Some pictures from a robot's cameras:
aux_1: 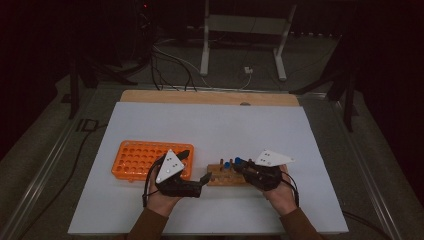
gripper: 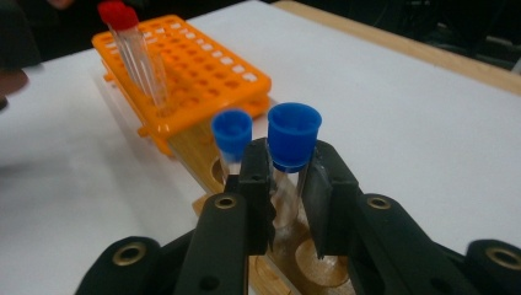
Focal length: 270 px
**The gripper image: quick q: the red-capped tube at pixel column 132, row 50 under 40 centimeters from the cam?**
Yes

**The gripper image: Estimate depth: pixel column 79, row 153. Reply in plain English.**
The depth is 27.1 centimeters.

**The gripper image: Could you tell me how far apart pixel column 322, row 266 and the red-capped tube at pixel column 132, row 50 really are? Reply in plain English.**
Best guess: 21.2 centimeters.

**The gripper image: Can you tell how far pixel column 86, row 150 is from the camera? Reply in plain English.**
I'd say 27.4 centimeters.

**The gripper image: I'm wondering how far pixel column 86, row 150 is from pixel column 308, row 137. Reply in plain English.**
Roughly 28.2 centimeters in a straight line.

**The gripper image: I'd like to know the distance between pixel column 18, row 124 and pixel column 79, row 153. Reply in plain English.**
Roughly 10.8 centimeters.

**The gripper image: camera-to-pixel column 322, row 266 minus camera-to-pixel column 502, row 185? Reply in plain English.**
My estimate is -13.8 centimeters.

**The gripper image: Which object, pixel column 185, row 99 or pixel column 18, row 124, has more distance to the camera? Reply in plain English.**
I think pixel column 18, row 124.

